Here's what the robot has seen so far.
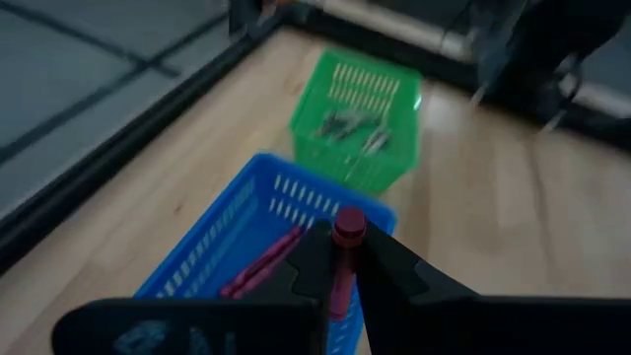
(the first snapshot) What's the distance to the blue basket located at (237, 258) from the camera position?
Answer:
0.240 m
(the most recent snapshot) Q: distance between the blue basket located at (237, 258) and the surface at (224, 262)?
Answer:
0.010 m
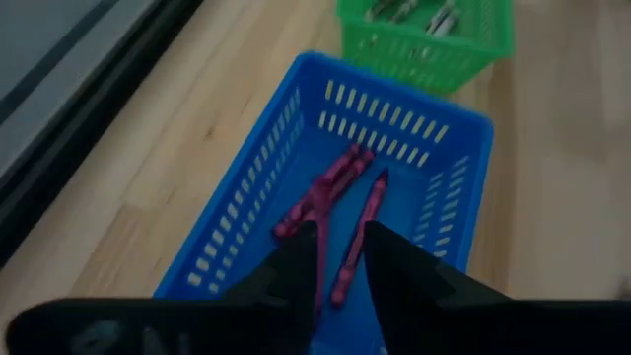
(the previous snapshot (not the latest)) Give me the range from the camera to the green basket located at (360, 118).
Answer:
0.369 m
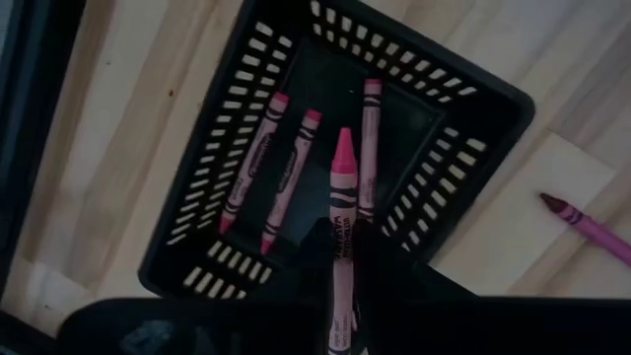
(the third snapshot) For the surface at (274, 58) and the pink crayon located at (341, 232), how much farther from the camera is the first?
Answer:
0.046 m
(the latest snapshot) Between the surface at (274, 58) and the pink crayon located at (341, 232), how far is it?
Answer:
0.092 m
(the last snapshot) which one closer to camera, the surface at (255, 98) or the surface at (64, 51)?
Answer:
the surface at (255, 98)
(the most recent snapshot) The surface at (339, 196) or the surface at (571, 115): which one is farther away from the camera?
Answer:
the surface at (571, 115)
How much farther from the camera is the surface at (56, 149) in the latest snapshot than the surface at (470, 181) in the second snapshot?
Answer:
0.047 m
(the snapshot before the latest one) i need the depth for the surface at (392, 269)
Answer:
0.078 m
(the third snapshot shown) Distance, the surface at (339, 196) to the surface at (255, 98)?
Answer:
0.081 m
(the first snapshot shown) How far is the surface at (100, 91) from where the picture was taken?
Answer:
1.558 m
